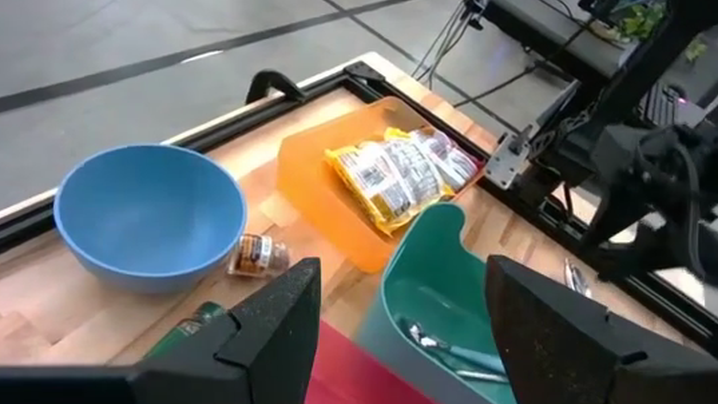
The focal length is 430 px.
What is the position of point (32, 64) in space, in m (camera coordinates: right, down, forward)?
(-1.263, -0.531, 1.675)

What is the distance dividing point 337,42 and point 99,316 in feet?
8.52

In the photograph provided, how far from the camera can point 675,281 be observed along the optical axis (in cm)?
71.9

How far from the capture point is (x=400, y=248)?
41.7 cm

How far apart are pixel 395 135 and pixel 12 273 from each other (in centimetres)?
45.9

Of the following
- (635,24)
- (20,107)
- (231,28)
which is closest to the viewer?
(635,24)

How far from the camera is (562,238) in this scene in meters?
0.68

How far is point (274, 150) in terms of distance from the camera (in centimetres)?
58.4

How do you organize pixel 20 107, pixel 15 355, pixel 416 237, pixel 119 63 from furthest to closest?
pixel 119 63 > pixel 20 107 > pixel 416 237 > pixel 15 355

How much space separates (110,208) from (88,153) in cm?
131.6

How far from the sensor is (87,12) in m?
2.01

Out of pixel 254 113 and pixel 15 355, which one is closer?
pixel 15 355

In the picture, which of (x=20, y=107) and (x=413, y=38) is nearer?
(x=20, y=107)

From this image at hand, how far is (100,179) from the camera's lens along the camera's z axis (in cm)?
39.0

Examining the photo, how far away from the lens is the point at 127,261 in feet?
1.28

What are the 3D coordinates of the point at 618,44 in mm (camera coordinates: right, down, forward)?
(653, -395, 1066)

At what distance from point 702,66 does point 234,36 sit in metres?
2.21

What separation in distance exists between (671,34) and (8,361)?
73.4 cm

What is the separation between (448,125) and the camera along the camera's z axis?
0.80 meters

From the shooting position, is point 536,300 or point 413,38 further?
point 413,38

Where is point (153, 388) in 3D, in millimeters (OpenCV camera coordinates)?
(-18, 16, 37)

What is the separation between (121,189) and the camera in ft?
1.34

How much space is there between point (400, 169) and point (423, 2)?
3724mm
